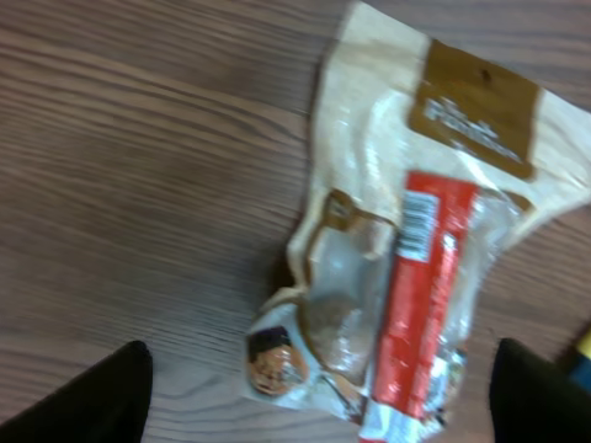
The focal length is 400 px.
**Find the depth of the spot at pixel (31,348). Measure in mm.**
244mm

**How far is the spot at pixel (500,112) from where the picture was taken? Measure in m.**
0.201m

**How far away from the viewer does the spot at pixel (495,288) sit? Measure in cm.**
23.9cm

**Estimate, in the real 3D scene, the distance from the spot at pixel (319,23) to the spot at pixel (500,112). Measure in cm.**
10.5cm

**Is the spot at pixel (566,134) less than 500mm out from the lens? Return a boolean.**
true

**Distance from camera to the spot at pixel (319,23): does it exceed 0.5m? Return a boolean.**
false

